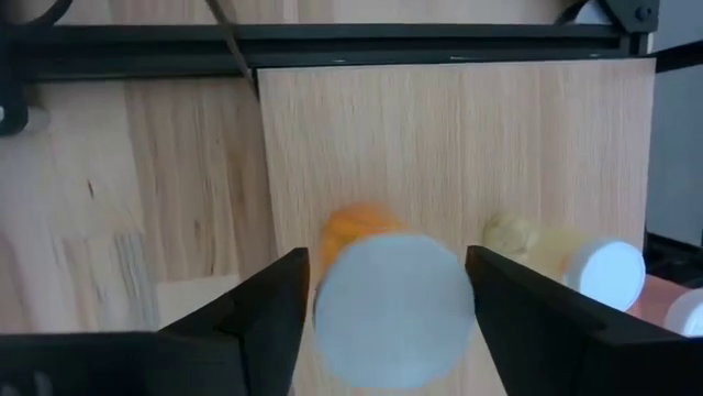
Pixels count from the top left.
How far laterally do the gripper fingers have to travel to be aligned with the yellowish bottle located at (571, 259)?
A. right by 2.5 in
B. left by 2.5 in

A. right by 2.5 in

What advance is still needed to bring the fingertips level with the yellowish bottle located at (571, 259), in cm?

0.9 cm

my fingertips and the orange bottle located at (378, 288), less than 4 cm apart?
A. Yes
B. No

A. Yes

